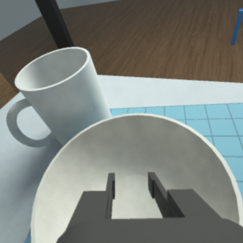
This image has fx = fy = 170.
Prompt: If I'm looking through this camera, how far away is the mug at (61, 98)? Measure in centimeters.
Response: Around 17.9 centimeters

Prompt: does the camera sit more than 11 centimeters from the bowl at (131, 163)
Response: Yes

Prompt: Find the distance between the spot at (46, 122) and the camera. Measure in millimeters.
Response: Around 214 millimeters

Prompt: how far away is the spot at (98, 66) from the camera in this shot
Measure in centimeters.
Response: Around 217.1 centimeters

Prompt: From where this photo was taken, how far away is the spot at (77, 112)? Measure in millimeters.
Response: Around 198 millimeters

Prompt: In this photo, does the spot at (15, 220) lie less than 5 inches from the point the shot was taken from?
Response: No

